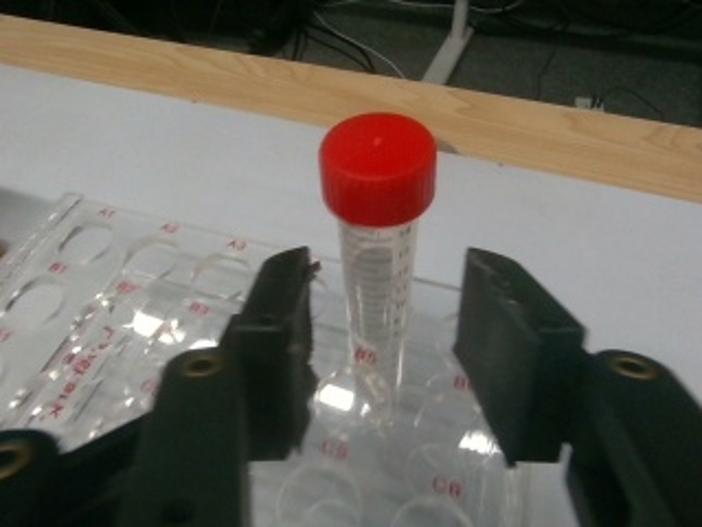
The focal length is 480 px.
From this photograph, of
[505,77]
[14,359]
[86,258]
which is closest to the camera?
[14,359]

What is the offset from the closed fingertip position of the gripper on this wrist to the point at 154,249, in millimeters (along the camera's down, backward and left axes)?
(-11, -33, 67)

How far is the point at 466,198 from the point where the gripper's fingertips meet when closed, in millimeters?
155

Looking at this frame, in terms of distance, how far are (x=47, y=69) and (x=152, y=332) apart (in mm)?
375

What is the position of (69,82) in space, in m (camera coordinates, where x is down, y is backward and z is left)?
(-0.131, -0.338, 0.204)

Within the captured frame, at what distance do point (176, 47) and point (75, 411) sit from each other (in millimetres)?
373

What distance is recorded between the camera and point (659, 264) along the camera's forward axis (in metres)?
0.222

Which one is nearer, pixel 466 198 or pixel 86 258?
pixel 86 258

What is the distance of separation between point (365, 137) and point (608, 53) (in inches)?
67.70

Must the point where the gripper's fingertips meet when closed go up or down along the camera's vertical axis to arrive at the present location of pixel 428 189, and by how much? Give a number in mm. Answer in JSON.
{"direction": "up", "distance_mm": 19}

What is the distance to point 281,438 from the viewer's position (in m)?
0.078

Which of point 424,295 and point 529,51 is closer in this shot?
point 424,295

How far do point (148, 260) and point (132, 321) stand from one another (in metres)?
0.022

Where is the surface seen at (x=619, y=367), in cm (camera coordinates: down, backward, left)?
(1.5, -6.9, -3.8)

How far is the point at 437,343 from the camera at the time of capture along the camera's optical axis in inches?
7.78

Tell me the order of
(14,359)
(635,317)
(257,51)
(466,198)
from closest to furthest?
1. (14,359)
2. (635,317)
3. (466,198)
4. (257,51)

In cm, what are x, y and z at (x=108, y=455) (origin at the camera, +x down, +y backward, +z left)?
(2.6, -6.3, 3.2)

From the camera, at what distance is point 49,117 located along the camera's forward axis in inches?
12.30

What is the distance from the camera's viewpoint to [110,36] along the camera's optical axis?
16.61 inches

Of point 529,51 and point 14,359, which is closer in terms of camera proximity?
point 14,359

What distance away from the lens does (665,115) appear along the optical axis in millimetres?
1275

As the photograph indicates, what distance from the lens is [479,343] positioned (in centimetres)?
9.2

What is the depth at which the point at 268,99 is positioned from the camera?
34.9cm

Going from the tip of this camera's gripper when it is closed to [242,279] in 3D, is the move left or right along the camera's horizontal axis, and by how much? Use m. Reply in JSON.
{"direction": "left", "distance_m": 0.037}

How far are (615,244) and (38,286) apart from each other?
23.7cm

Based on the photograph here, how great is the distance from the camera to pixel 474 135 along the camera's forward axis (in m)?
0.315

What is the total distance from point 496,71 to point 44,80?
136.1cm
